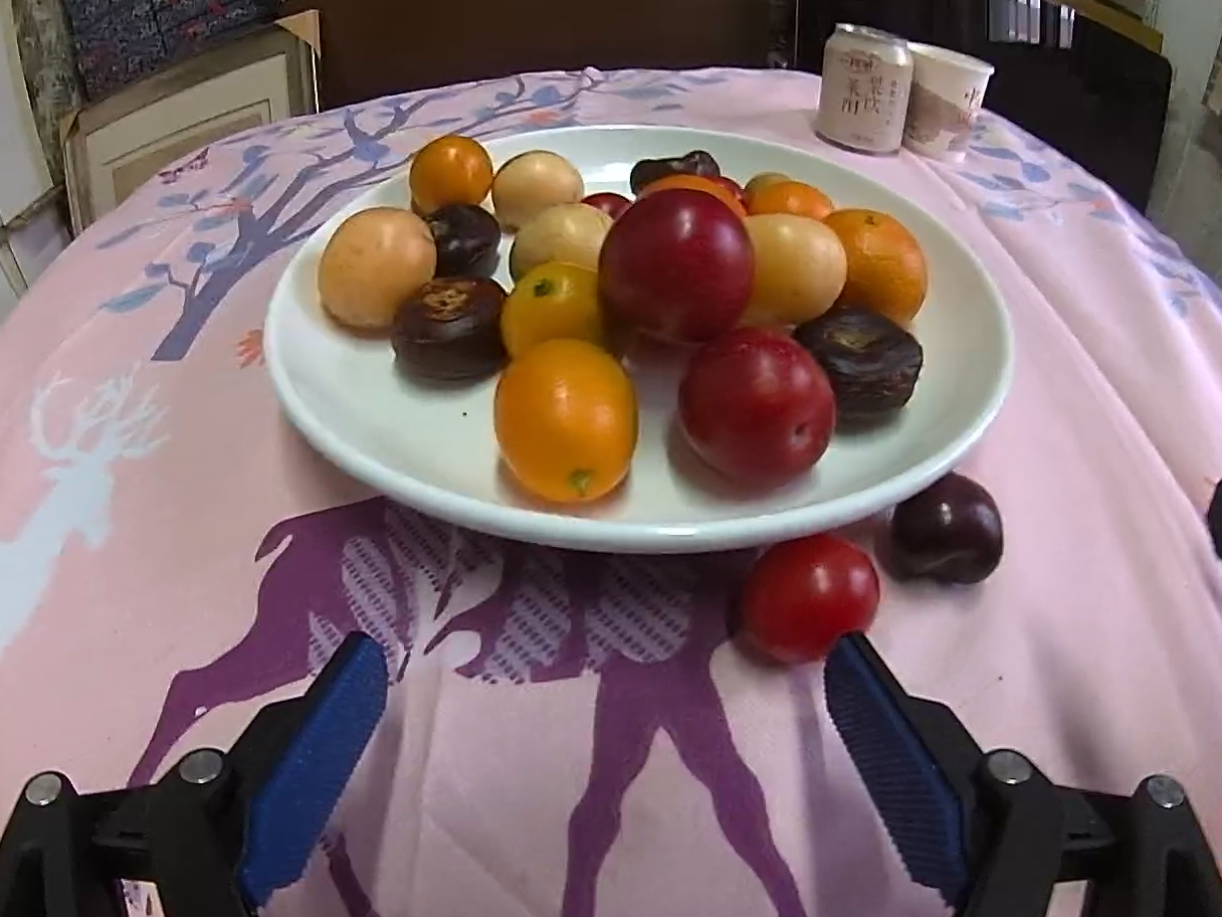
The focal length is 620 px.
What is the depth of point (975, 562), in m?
0.135
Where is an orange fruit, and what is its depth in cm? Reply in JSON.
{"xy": [565, 402], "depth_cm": 13.7}
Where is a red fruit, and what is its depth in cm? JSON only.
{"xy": [755, 398], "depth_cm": 13.6}
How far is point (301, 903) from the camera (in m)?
0.098
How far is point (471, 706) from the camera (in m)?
0.131
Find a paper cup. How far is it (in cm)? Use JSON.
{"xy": [951, 84], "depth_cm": 32.4}
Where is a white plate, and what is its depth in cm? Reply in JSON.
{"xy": [414, 443], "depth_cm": 17.1}
